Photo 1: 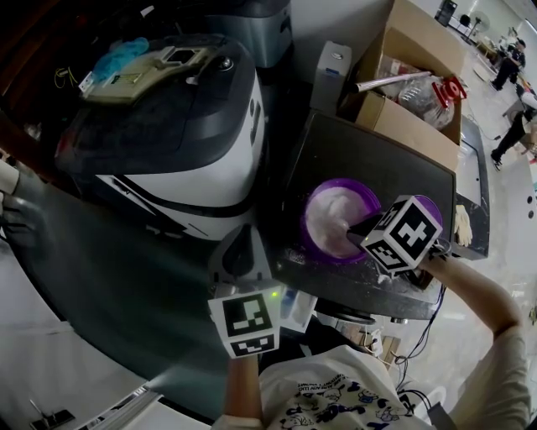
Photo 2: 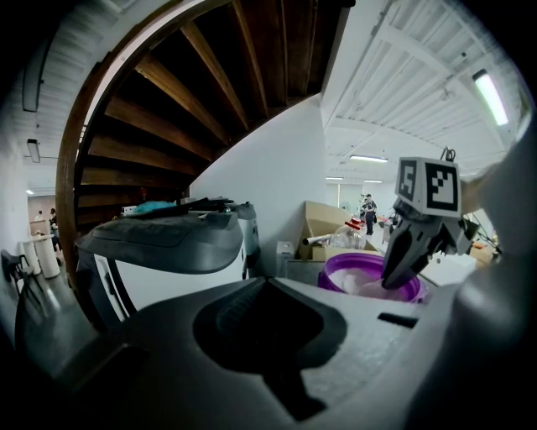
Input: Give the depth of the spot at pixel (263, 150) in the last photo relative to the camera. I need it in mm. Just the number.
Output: 1317
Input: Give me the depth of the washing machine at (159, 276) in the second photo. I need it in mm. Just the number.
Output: 197
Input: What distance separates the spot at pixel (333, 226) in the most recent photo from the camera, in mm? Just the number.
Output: 1182
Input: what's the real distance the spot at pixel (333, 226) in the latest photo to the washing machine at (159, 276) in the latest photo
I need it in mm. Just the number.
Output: 1330
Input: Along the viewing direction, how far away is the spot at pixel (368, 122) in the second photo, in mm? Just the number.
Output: 1621
